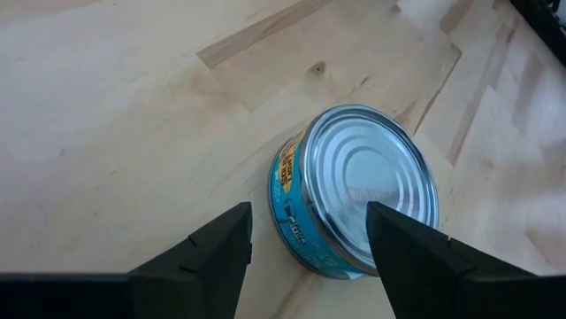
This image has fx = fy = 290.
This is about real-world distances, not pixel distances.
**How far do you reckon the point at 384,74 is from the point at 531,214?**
distance from the point at 384,74 to the point at 531,214 is roughly 18.4 cm

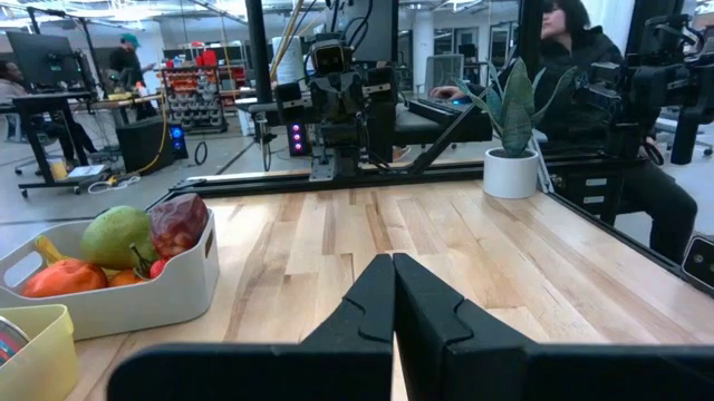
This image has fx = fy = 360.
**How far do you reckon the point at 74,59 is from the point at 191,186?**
distance from the point at 74,59 to the point at 191,186 is roughly 389.4 cm

